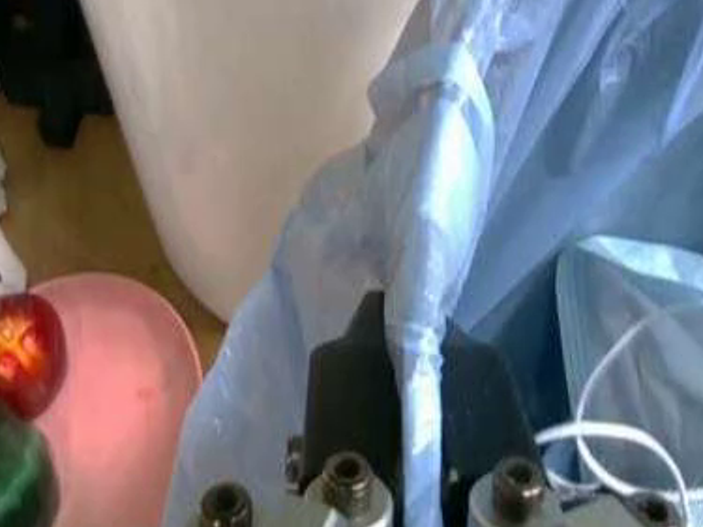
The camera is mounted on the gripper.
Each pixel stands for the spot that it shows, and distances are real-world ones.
Q: how far pixel (90, 451) from pixel (27, 64)
A: 0.318m
Q: quick check: pixel (90, 451) or pixel (306, 145) closer to cam?
A: Pixel (306, 145)
Q: From the viewpoint of this shot, is pixel (415, 90) under 0.08m away?
A: No
Q: pixel (75, 415) further from lens than pixel (27, 64)
A: No
Q: how far between pixel (75, 415) and pixel (306, 145)
A: 0.258m
Q: Guess how far pixel (383, 0) is from the lens.
A: 0.301m
Q: Tell me the distance from the camera to pixel (42, 415).
A: 0.460m
Q: what is distance between pixel (42, 415) and pixel (415, 90)
A: 0.431m
